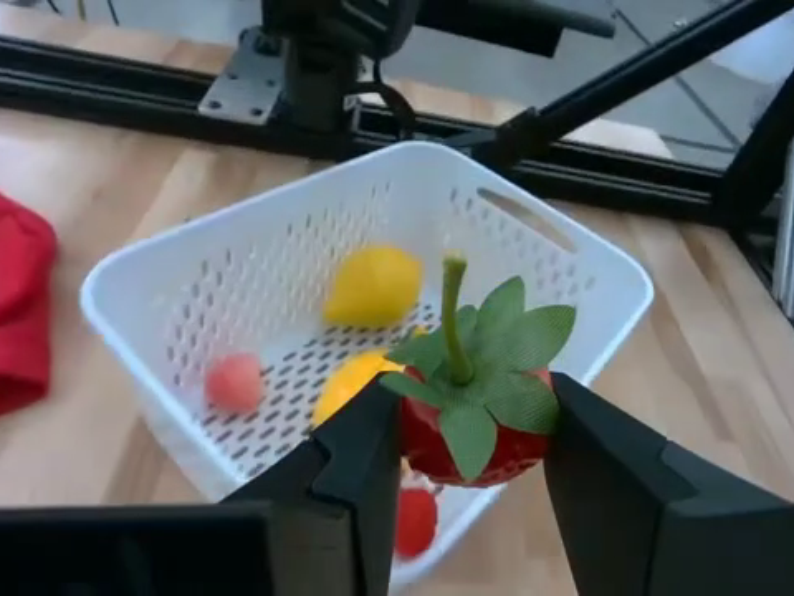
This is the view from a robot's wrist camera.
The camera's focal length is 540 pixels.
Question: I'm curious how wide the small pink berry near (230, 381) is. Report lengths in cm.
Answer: roughly 2.4 centimeters

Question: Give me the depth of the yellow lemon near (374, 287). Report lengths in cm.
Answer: roughly 27.4 centimeters

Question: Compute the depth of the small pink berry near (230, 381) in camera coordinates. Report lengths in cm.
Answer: roughly 23.9 centimeters

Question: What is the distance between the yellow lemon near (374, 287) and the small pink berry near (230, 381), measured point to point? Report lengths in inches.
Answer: roughly 3.3 inches

